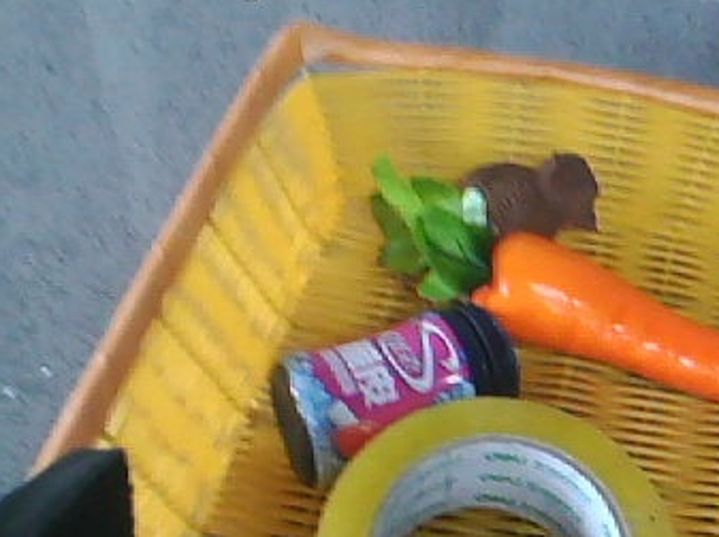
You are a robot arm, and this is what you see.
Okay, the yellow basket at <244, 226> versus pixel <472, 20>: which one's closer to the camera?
Should be the yellow basket at <244, 226>.

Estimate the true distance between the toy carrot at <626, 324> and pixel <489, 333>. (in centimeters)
Just about 5 centimeters.

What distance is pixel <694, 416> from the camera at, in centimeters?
About 40 centimeters.

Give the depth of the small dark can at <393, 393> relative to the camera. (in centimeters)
Estimated at 36 centimeters.

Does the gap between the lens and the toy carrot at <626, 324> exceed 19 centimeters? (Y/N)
Y

